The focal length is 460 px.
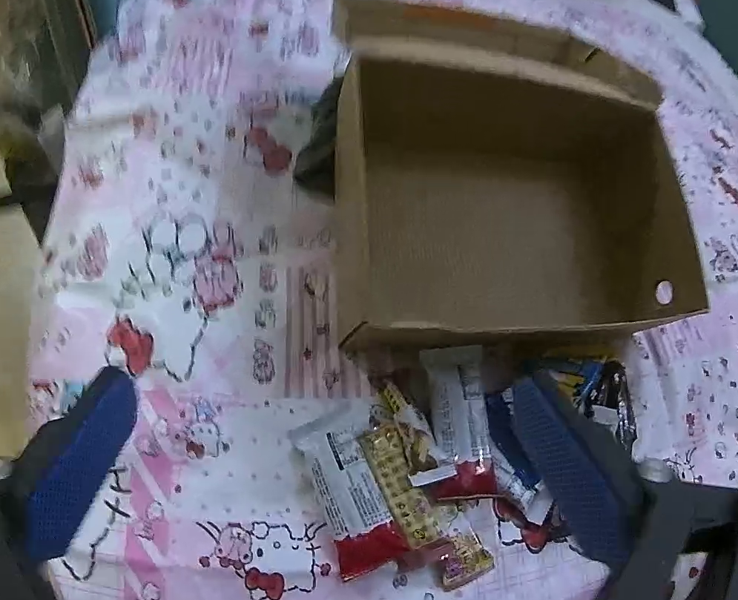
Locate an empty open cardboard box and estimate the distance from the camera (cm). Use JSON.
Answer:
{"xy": [506, 206], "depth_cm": 38.5}

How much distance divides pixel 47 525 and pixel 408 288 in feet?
0.973

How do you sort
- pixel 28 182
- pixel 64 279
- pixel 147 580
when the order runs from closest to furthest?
pixel 147 580 < pixel 64 279 < pixel 28 182

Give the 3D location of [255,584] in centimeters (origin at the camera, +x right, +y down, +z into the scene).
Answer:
(-6.1, 17.2, 22.8)

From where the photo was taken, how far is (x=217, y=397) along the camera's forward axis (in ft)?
0.932

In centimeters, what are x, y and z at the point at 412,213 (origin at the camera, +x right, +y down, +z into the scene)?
(3.5, -6.9, 36.4)

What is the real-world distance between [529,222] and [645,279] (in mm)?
125

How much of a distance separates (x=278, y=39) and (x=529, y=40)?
30.1cm

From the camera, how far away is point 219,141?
387 mm

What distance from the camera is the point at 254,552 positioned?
0.785 feet

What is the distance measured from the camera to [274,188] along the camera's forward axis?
14.82 inches

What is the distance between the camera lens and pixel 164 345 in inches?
11.49

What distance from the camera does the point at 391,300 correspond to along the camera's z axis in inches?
13.09

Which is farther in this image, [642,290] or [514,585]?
[642,290]

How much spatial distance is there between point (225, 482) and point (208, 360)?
0.273 feet

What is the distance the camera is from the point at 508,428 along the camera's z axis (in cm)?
29.3

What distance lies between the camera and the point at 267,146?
393 mm

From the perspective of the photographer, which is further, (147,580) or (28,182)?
(28,182)
